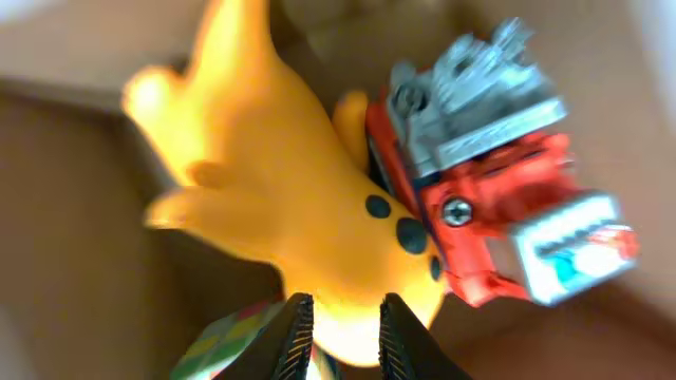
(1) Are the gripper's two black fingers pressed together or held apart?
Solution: The two black fingers are held apart, with a gap between them.
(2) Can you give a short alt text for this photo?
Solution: Robot gripper above colorful toys
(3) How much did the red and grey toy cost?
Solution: I can't tell what it cost from the photo.
(4) What's the z-distance of the point at (x=380, y=246) from the camera? Answer in centimetres. No need to be exact. Tell me briefly.
Solution: About 12 cm.
